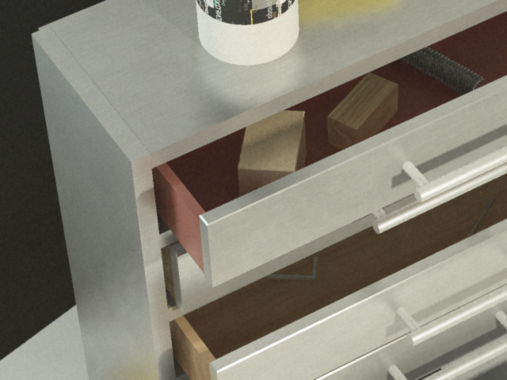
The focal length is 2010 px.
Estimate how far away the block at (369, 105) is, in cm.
156.1
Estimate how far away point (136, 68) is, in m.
1.499
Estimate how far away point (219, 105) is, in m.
1.468
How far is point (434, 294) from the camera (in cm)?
163.0
